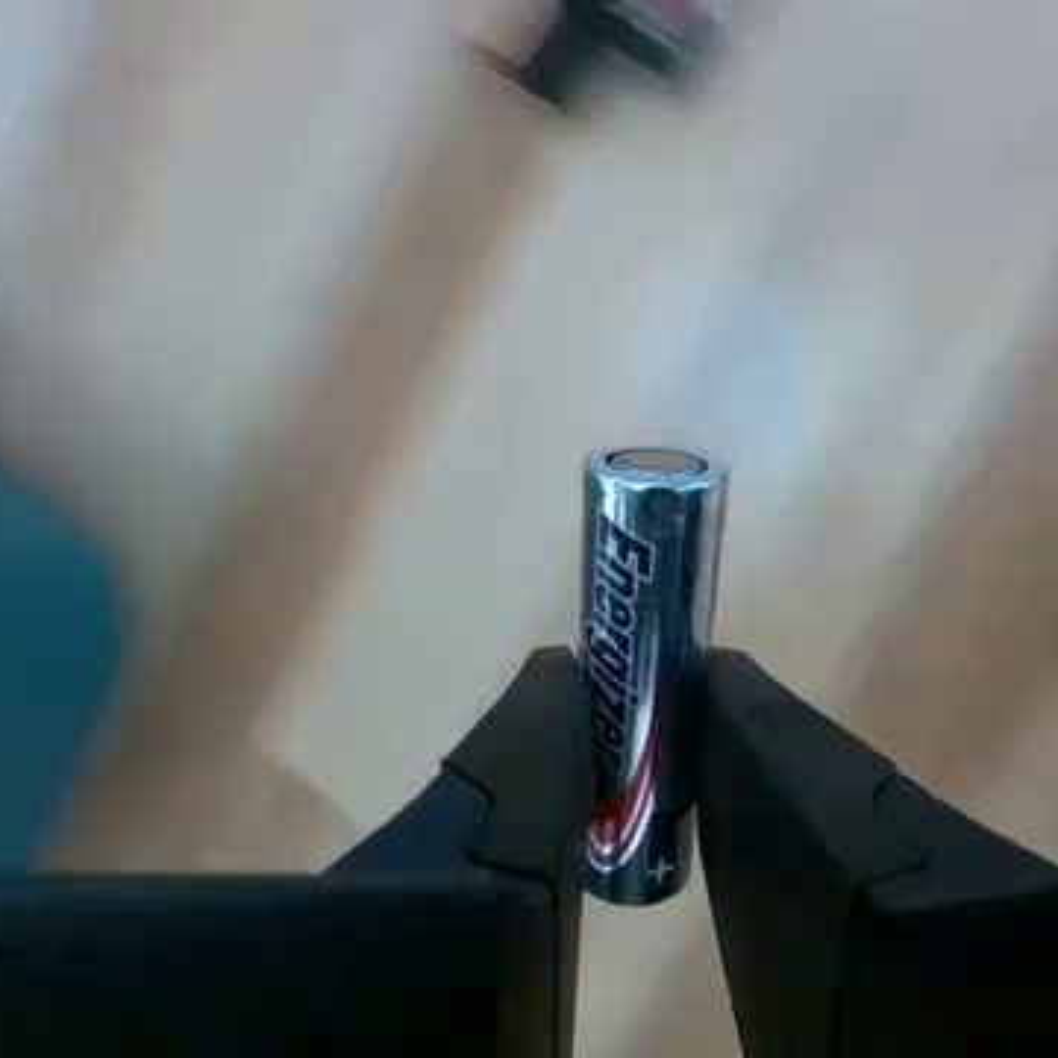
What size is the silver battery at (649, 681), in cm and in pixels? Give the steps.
Physical size ≈ 4.8 cm
Edge pixels: (645, 904), (654, 448)
Size in the image = √((654 - 645)² + (904 - 448)²) = 456 px
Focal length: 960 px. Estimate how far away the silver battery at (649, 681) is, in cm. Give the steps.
Distance from the camera = focal length × physical size / size in the image = 960 × 4.8 / 456 = 10.1 cm
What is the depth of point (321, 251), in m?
0.20
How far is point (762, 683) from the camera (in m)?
0.10
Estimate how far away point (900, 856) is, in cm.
6.2
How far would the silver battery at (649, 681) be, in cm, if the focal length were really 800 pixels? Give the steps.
Distance from the camera = focal length × physical size / size in the image = 800 × 4.8 / 456 = 8.4 cm
